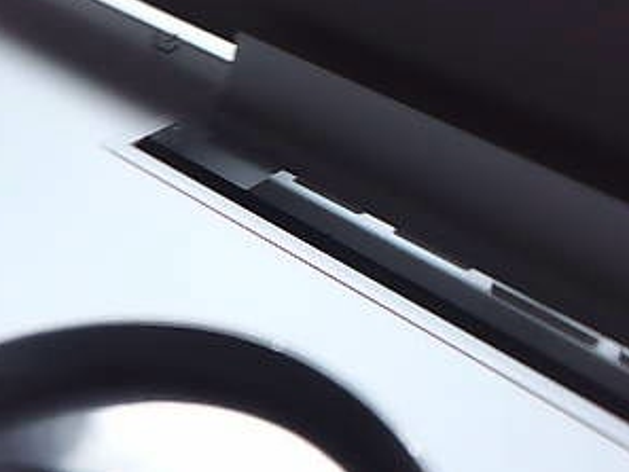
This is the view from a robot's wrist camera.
which nearer the spot at (x=140, y=1) vs the spot at (x=335, y=214): the spot at (x=335, y=214)
measured depth of the spot at (x=174, y=316): 47.8 cm
dist the spot at (x=555, y=271) to the spot at (x=123, y=49): 36.1 cm
camera-to-spot at (x=123, y=49) distance: 71.5 cm
the spot at (x=331, y=121) minus the spot at (x=623, y=316) depth: 8.3 cm
depth to the spot at (x=555, y=271): 54.9 cm
est. distance the spot at (x=623, y=316) to the spot at (x=331, y=121): 21.1 cm
distance from the spot at (x=140, y=1) to the spot at (x=335, y=214): 26.5 cm
